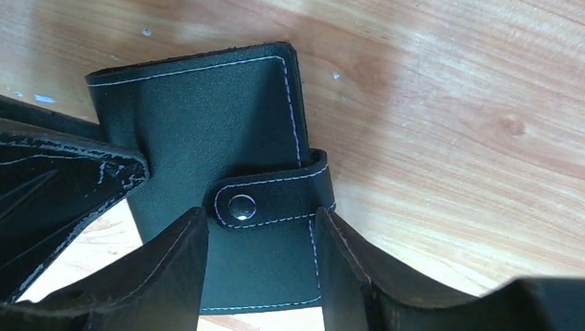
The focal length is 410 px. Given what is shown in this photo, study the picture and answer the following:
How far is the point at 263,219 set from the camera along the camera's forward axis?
0.479 ft

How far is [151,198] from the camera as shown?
151 mm

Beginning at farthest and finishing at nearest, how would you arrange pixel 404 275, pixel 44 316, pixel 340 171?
pixel 340 171, pixel 404 275, pixel 44 316

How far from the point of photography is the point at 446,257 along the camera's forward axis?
17.4 cm

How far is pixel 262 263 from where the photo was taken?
0.513ft

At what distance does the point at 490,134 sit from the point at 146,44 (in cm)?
12.7

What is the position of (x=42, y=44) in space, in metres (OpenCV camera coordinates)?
(-0.094, -0.046, 0.147)

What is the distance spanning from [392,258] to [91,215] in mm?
93

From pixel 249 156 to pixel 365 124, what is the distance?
4.4 cm

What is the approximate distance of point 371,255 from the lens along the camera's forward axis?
9.8 centimetres

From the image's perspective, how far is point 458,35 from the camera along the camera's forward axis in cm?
13.6

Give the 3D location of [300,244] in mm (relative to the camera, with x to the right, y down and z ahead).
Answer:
(3, 29, 153)

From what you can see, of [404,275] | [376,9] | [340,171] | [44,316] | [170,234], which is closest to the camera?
[44,316]

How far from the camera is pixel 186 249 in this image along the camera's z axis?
0.358 ft

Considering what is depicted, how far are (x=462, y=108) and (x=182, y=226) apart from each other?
10.2cm

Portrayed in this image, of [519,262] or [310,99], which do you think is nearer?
[310,99]

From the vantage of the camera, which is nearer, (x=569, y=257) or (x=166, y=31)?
(x=166, y=31)

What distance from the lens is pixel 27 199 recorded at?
0.367ft

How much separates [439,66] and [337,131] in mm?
40

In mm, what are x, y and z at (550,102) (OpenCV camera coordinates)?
(86, -21, 144)

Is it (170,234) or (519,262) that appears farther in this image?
(519,262)

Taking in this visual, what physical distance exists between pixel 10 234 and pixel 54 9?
0.270 feet

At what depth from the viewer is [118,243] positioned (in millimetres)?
185
